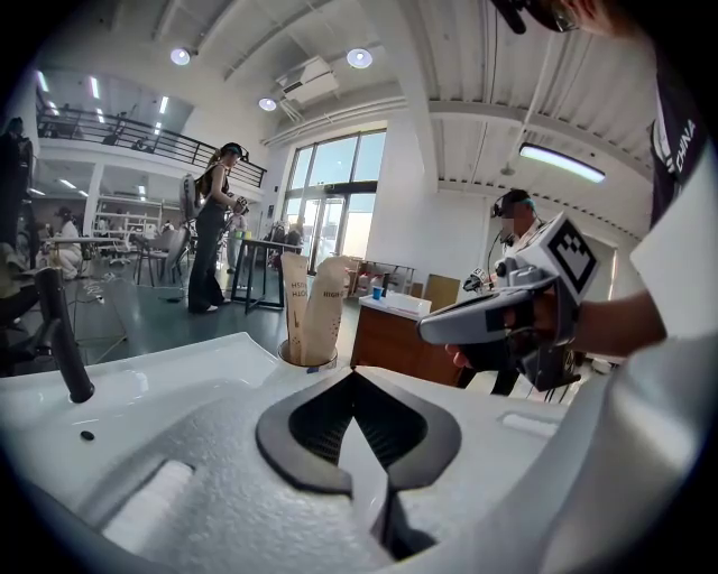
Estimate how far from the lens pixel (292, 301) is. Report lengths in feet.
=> I'd say 0.7 ft.
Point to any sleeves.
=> (312, 309)
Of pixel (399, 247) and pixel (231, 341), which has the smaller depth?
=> Pixel (231, 341) is nearer the lens.
